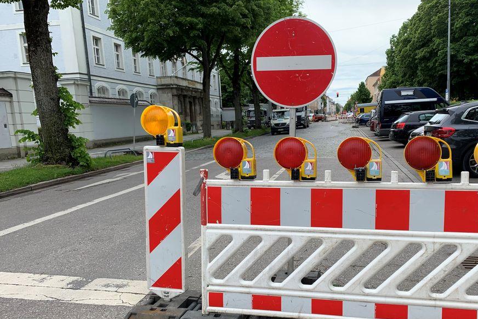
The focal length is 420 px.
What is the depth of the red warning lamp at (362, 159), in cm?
281.6
